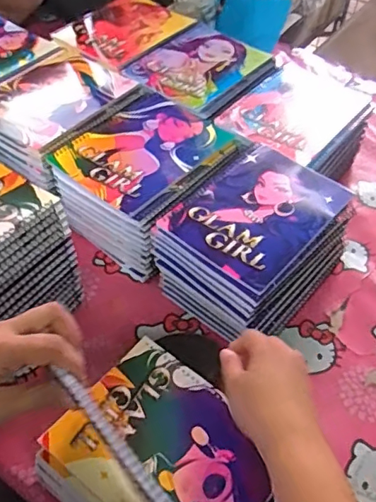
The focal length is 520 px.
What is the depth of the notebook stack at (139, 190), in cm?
71.5
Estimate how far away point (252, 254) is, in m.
0.597
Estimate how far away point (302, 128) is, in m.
0.739
